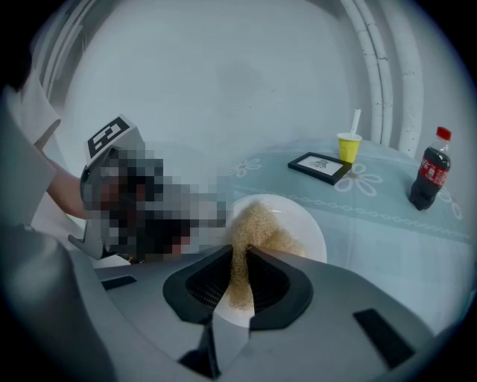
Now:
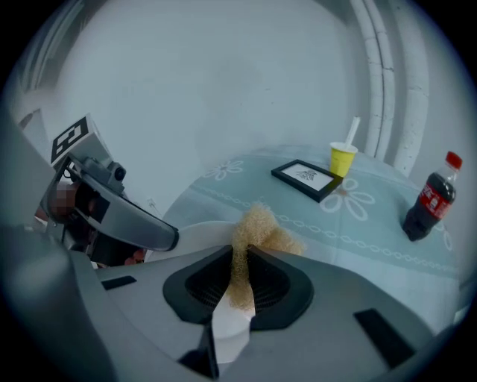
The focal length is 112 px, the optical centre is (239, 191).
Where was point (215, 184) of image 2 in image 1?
[238, 180]
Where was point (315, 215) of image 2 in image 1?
[331, 195]
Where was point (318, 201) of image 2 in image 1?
[332, 184]
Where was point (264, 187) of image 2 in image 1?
[284, 178]
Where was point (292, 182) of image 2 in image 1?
[308, 171]
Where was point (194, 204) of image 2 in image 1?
[223, 198]
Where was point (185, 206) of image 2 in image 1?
[215, 200]
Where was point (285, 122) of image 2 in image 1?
[293, 120]
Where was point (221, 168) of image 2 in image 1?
[240, 166]
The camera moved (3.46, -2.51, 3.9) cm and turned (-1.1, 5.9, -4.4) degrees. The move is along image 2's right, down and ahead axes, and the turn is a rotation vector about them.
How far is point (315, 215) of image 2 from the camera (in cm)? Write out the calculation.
Same point in image 1: (331, 195)
Lens distortion: too large to triangulate
Depth by eye ~ 17.8 cm
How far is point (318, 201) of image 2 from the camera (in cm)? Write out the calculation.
Same point in image 1: (332, 184)
Lens distortion: too large to triangulate
Depth by eye ~ 19.7 cm
